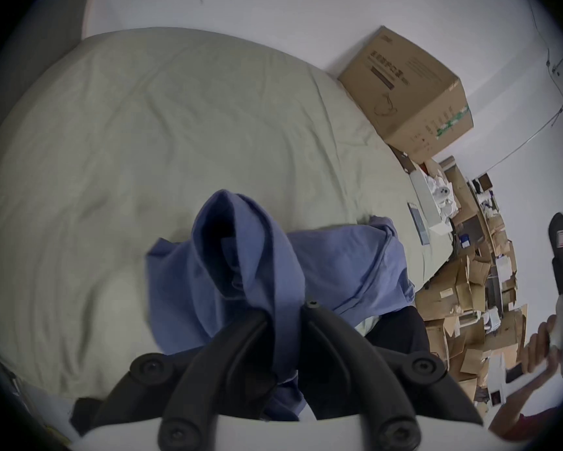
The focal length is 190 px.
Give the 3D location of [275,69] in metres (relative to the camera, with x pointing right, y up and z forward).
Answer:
(-0.025, 0.553, 0.508)

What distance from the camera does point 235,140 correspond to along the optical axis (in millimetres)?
289

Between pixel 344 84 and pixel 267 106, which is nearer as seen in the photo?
pixel 267 106

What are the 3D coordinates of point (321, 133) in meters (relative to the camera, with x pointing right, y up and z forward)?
(0.103, 0.238, 0.432)

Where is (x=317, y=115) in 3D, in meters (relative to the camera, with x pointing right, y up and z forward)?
(0.102, 0.317, 0.468)

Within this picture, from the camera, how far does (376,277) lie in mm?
262

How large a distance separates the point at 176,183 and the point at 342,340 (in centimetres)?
24.4

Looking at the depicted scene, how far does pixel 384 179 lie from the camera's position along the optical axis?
0.513m

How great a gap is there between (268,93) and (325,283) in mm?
463

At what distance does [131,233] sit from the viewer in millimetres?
167

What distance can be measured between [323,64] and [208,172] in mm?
1093

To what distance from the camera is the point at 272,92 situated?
16.26 inches

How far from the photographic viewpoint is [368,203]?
1.325 feet

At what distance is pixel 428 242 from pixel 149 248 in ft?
2.501

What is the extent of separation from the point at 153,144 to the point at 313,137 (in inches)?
13.37

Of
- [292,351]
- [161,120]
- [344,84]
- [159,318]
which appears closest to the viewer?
[292,351]

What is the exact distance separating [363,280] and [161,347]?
280mm

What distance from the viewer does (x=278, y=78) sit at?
1.574 ft

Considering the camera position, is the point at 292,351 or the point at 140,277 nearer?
the point at 292,351

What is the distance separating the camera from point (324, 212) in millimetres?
320

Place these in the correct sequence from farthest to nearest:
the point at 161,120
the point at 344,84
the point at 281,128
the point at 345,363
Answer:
the point at 344,84 → the point at 281,128 → the point at 161,120 → the point at 345,363

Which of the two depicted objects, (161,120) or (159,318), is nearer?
(159,318)

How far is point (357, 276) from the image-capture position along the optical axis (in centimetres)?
25.6
